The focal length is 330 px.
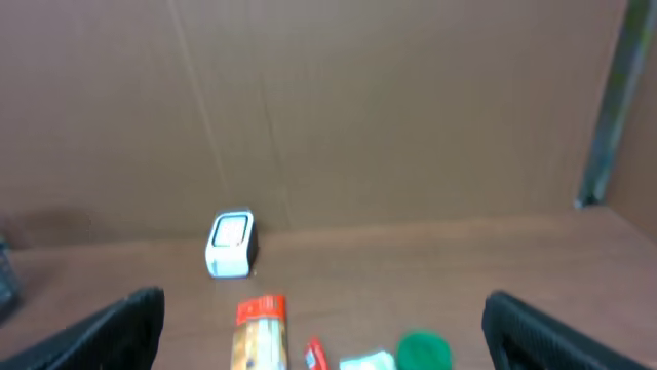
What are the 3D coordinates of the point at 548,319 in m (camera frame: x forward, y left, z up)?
(0.074, -0.050, -0.030)

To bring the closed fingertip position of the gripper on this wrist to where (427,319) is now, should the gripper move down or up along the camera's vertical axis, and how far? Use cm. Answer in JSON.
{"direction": "down", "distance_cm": 18.5}

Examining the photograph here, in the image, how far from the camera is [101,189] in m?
0.835

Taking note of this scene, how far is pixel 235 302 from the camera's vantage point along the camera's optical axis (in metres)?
0.633

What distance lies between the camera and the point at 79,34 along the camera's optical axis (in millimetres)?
659

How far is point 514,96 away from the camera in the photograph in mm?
652

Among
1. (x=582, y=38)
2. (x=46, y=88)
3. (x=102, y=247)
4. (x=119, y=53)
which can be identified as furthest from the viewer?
(x=102, y=247)

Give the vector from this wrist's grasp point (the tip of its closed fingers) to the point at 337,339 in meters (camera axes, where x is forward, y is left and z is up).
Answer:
(0.435, -0.019, -0.214)

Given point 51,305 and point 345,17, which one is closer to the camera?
point 345,17

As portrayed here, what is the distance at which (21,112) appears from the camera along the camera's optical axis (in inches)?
29.71

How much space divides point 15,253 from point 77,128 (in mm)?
461

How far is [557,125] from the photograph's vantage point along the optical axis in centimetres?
67.1

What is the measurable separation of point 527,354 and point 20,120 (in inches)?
40.90

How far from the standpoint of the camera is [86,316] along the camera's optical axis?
65.6cm

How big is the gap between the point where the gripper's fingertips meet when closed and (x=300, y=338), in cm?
49.8

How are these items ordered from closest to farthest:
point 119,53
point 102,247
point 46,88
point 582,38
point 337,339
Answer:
point 337,339 → point 582,38 → point 119,53 → point 46,88 → point 102,247

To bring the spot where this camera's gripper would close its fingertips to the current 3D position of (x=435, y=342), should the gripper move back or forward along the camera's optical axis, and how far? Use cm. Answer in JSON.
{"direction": "forward", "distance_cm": 31.4}

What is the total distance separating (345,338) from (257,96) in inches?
19.19

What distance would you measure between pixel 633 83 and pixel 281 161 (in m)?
0.706

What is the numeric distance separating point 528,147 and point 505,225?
173mm

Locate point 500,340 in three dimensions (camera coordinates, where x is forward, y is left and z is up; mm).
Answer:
(86, -45, -41)

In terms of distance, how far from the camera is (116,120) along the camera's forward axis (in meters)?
0.741

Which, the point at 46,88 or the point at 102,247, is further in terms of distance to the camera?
the point at 102,247

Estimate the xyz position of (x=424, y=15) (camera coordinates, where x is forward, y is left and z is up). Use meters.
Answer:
(0.596, -0.178, 0.302)

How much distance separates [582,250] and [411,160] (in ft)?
1.193

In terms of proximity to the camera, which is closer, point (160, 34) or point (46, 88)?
point (160, 34)

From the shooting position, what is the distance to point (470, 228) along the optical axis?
73.5 cm
